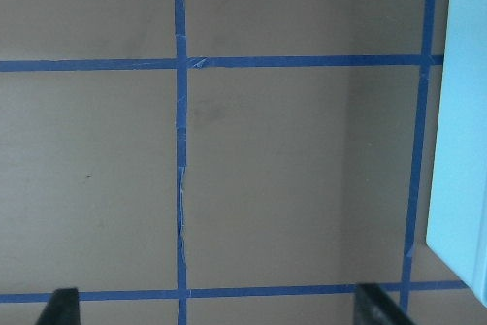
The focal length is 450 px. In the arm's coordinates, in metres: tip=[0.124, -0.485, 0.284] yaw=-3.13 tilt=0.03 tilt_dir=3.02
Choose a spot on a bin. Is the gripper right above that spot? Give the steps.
Bin: at (466, 93)
Going straight down, the gripper lands at: (184, 157)
Error right in the image ≈ 0.252 m
Error up in the image ≈ 0.059 m
Image right, in the arm's axes = (cos(yaw), sin(yaw)) = (cos(-3.13), sin(-3.13)) = (-1.000, -0.012)
Image up, in the arm's axes = (-sin(yaw), cos(yaw)) = (0.012, -1.000)
Move = error right × image right + error up × image up = 0.252 × (-1.000, -0.012) + 0.059 × (0.012, -1.000) = (-0.251, -0.062) m
Target = tip + move = (0.124, -0.485) + (-0.251, -0.062) = (-0.127, -0.547) m
Distance to move = √((-0.251)² + (-0.062)²) = 0.259 m
Lined up (within 0.02 m)? 0.259 ≥ 0.02, so no
